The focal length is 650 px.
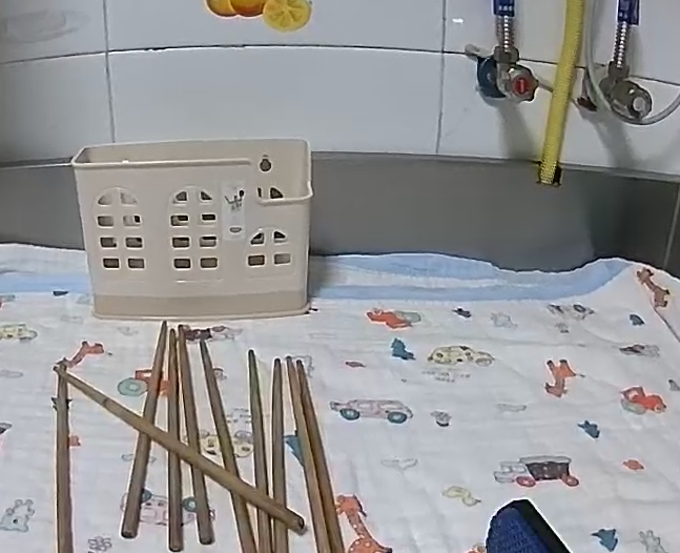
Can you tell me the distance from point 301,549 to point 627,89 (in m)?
0.517

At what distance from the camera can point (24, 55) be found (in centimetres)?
56.2

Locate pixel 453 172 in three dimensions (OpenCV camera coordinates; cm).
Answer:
(11.7, -10.5, 64.7)

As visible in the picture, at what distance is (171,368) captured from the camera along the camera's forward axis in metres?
0.467

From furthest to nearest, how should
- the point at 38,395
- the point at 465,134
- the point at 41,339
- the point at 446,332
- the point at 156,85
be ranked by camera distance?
the point at 465,134, the point at 156,85, the point at 446,332, the point at 41,339, the point at 38,395

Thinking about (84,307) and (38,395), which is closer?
(38,395)

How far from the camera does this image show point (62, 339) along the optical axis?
500 mm

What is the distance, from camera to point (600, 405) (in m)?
0.462

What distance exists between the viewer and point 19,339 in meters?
0.494

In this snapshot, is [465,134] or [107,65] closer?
[107,65]

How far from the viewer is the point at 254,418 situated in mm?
418

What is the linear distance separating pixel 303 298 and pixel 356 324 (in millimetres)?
53

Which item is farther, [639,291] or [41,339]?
[639,291]

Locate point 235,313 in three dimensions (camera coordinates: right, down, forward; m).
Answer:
(-0.089, 0.032, 0.548)

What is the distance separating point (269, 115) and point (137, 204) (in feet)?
0.615

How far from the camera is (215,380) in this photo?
460 millimetres

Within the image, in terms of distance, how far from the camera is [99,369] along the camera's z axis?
46.4 centimetres

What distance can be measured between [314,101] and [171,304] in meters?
0.246

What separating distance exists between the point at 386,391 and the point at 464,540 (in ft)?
0.485

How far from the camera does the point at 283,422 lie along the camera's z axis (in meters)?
0.422

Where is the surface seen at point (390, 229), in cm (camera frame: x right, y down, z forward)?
(5.2, -4.8, 66.2)

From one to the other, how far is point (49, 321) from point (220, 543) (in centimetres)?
29.6

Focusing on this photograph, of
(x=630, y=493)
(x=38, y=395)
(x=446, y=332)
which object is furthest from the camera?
(x=446, y=332)
